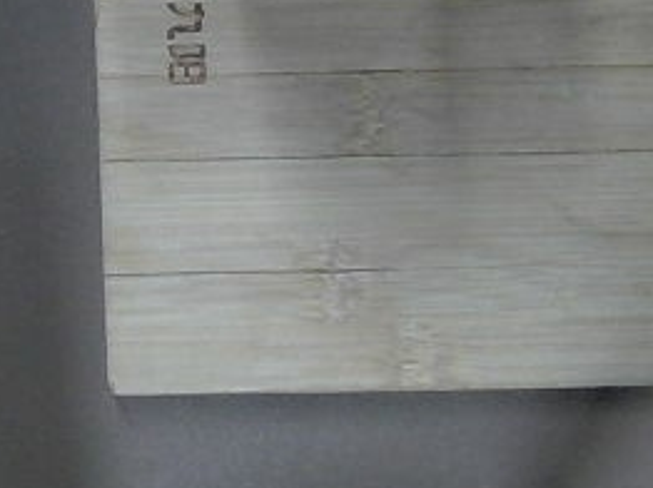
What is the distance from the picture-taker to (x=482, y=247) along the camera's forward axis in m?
0.32

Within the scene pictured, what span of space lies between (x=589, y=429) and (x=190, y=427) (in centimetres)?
11.2

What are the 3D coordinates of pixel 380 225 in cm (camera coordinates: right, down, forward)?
(1.4, -0.5, 31.6)

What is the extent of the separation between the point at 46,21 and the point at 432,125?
0.11m

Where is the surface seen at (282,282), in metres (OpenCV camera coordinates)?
(-0.012, 0.011, 0.316)

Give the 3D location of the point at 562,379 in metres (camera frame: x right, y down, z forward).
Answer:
(0.064, 0.037, 0.325)

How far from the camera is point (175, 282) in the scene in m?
0.31

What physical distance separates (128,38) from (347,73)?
6.0 centimetres

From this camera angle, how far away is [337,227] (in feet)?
1.03

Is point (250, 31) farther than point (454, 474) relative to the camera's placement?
No

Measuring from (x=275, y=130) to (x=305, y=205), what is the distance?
2.2 cm

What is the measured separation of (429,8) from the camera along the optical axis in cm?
31.1

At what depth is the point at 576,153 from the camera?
31.8 centimetres

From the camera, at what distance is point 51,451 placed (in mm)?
325

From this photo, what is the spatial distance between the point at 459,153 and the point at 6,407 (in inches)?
5.74

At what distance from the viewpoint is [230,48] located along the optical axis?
308mm

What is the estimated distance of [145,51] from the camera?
0.31 metres

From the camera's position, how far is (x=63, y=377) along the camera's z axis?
323 millimetres

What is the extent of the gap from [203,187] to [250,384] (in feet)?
0.18
